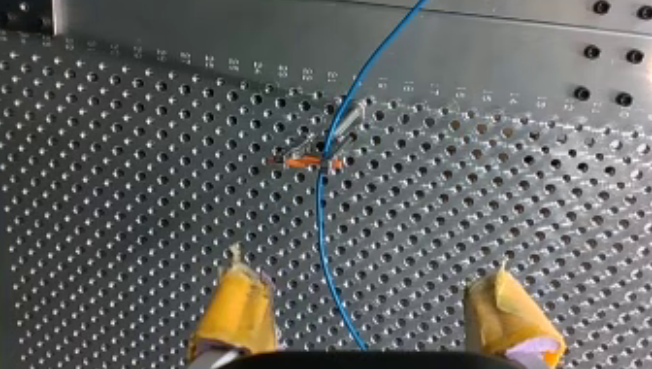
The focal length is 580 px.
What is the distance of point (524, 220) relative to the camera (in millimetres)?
460

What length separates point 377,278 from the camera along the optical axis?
501 mm

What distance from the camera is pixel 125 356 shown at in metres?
0.580

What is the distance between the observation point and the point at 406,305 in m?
0.504

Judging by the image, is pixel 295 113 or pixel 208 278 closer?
pixel 295 113

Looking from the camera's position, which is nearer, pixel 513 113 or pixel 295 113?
pixel 513 113

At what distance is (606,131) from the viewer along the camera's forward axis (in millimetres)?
430

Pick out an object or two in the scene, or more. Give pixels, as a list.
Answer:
- clip [297, 162]
- blue cable [321, 220]

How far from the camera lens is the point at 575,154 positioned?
43.9cm

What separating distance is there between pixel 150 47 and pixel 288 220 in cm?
17.8

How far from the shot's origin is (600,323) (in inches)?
18.52

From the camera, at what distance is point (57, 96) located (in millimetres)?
513

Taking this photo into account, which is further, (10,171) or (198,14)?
(10,171)

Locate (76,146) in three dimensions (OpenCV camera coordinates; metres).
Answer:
(-0.216, -0.032, 0.525)

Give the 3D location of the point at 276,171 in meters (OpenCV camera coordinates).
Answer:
(-0.041, -0.010, 0.493)

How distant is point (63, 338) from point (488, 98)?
46.4cm

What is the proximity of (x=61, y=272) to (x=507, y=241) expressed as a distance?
41.0 cm

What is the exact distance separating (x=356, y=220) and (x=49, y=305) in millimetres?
317
